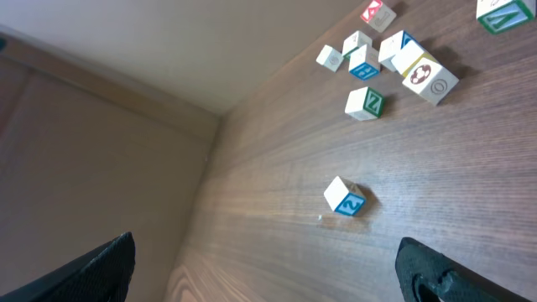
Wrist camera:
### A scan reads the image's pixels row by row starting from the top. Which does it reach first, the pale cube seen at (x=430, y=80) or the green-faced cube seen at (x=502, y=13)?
the green-faced cube

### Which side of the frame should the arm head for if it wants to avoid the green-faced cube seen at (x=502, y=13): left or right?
left

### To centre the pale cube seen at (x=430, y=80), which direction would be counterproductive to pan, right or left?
left

